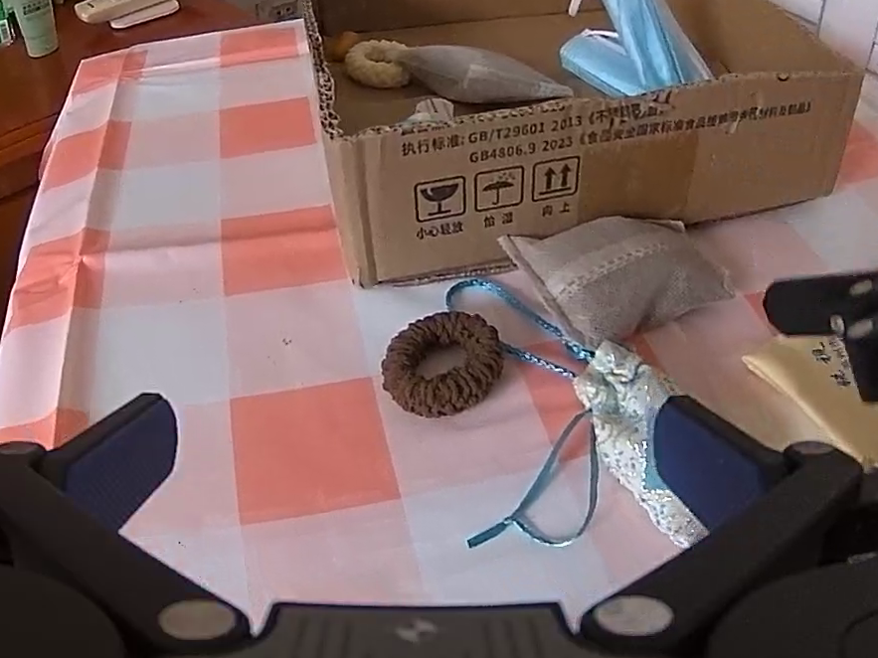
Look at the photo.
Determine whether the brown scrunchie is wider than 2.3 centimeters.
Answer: yes
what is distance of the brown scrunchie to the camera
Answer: around 26.2 centimeters
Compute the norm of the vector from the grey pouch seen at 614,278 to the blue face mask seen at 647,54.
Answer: around 14.4 centimeters
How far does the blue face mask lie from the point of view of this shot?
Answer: around 36.6 centimeters
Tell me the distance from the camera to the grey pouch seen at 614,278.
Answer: around 28.3 centimeters
